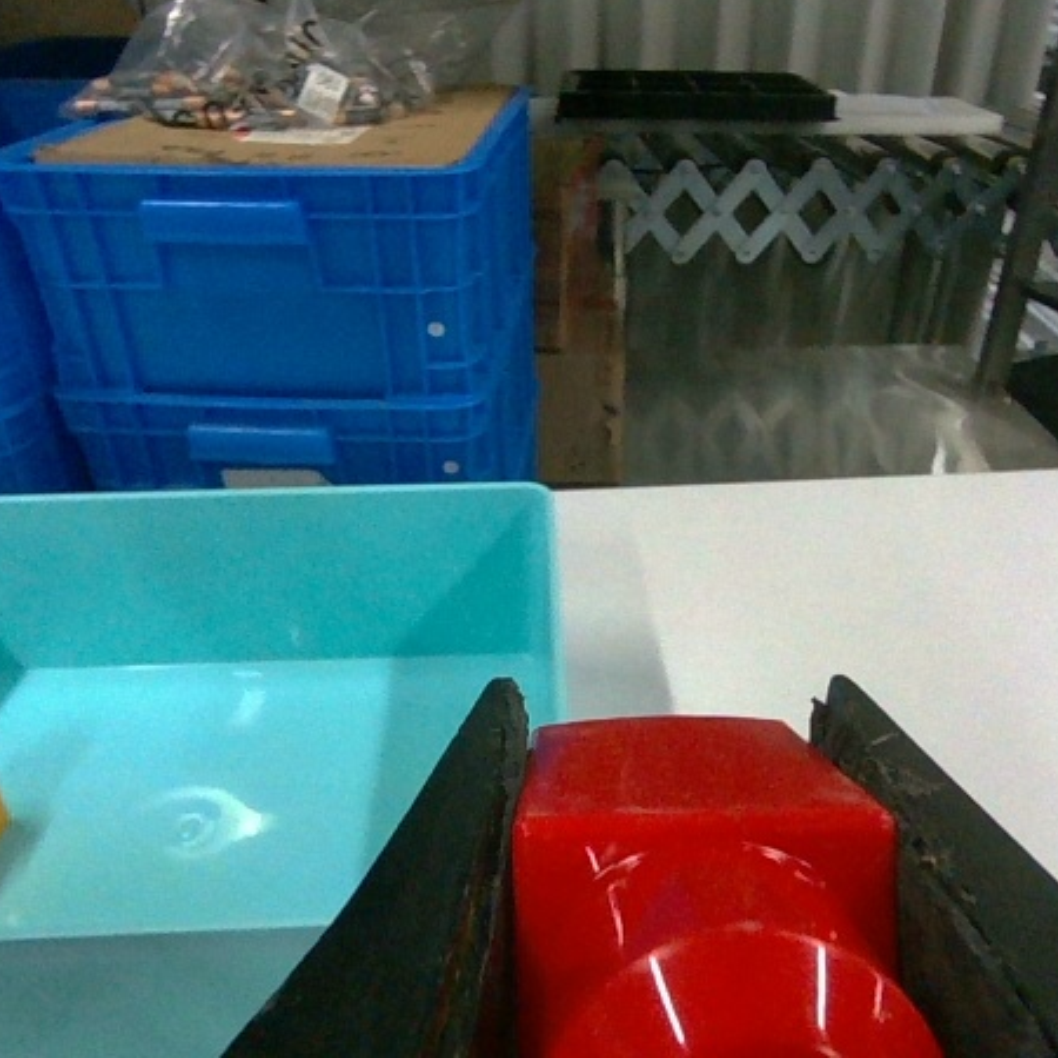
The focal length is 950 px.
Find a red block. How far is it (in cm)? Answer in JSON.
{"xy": [701, 868], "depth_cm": 7.5}
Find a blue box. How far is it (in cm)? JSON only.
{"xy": [193, 633], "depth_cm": 47.9}
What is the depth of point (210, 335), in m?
0.648
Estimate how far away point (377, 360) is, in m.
0.653
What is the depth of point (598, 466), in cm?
116.2
